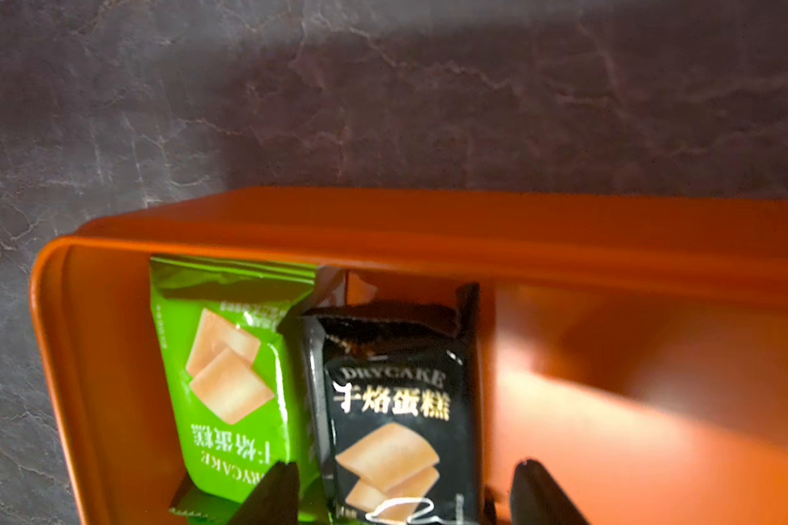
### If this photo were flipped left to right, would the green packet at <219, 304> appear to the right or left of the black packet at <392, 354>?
right

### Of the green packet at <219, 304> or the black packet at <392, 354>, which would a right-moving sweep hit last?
the black packet

